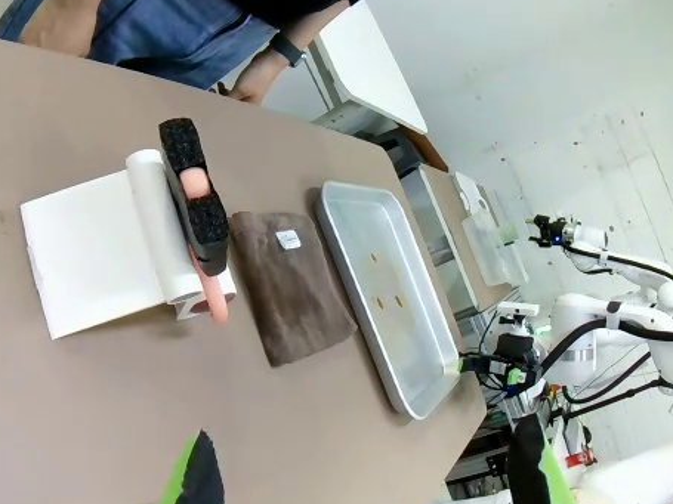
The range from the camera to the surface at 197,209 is 0.30 m.
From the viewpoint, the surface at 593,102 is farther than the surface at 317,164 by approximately 2.40 m.
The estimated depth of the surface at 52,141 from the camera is 0.39 m.
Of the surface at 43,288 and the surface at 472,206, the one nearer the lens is the surface at 43,288.
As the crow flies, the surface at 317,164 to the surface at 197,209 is 0.52 m.
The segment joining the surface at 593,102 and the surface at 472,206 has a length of 1.56 m.
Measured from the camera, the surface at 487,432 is 2.24 m away.
